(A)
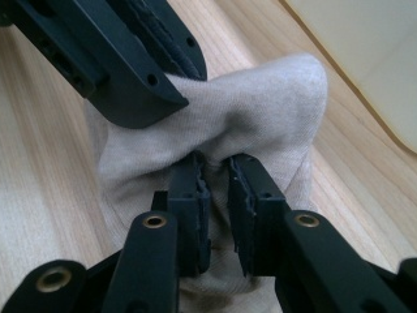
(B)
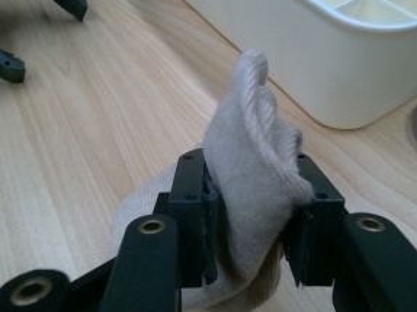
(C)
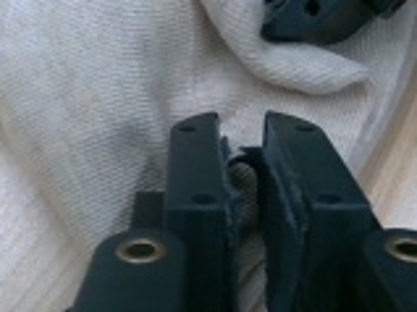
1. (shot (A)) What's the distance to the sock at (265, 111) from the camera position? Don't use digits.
Eight centimetres
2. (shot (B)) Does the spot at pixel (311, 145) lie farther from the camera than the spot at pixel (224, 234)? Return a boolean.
True
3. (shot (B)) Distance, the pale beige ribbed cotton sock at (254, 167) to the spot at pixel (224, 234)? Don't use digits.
Two centimetres
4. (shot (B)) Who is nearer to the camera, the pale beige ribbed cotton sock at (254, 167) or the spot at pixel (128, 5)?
The pale beige ribbed cotton sock at (254, 167)
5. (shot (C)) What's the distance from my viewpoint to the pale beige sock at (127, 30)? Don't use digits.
Ten centimetres
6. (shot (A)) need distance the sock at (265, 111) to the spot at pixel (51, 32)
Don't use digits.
Six centimetres
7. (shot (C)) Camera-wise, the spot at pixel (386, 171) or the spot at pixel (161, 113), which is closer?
The spot at pixel (161, 113)
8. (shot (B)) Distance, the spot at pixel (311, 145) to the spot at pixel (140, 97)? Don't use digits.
Twelve centimetres
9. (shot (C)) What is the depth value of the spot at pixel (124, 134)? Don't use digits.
Nine centimetres
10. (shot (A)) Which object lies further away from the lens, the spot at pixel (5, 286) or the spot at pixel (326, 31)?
The spot at pixel (326, 31)
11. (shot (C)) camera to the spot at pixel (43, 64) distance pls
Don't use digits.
Nine centimetres
